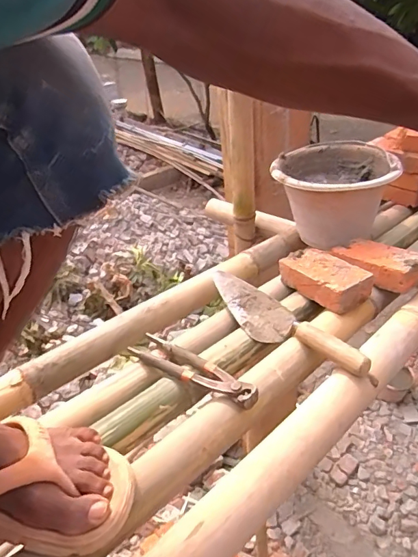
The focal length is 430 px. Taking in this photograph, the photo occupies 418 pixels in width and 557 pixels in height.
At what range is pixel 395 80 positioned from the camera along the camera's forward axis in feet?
0.843

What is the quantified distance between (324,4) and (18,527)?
50.9cm

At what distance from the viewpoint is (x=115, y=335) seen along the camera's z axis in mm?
727

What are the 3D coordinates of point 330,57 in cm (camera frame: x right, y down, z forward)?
(7.5, -13.6, 25.0)

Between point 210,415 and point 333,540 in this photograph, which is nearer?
point 210,415

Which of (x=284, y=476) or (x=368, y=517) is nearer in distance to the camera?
(x=284, y=476)

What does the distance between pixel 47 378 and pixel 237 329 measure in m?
0.282

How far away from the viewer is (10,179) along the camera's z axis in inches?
11.89

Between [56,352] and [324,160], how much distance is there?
652mm

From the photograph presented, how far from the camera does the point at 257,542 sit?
2.227 m

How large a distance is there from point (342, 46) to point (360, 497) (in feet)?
8.691

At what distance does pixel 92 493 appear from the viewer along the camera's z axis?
455 mm

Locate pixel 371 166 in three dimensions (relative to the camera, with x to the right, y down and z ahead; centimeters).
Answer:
(35.2, -24.2, 87.5)

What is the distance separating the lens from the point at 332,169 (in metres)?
0.928

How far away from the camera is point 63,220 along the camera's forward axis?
0.335 metres

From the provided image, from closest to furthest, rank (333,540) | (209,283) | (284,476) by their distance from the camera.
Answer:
(284,476) → (209,283) → (333,540)

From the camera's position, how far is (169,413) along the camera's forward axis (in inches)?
23.31

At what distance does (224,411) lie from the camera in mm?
552

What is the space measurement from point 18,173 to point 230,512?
0.367m

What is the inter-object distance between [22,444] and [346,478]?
2.431 m

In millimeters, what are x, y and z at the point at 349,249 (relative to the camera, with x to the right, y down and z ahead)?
(259, -55, 758)

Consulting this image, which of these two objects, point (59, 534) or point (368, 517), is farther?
point (368, 517)

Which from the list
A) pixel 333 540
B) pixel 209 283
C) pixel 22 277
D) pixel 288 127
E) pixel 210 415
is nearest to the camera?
pixel 22 277
